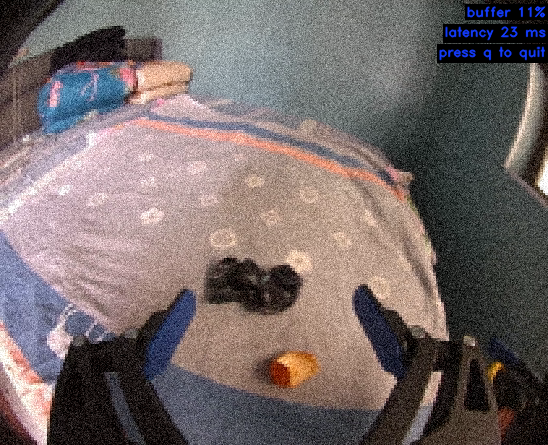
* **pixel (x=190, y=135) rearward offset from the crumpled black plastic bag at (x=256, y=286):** 33.5 cm.
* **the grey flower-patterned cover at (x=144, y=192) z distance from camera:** 38.6 cm.
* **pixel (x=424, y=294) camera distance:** 34.7 cm.
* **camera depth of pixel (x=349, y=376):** 21.8 cm.
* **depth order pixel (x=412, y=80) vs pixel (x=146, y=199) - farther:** Pixel (x=412, y=80).
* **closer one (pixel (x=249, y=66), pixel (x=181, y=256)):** Pixel (x=181, y=256).
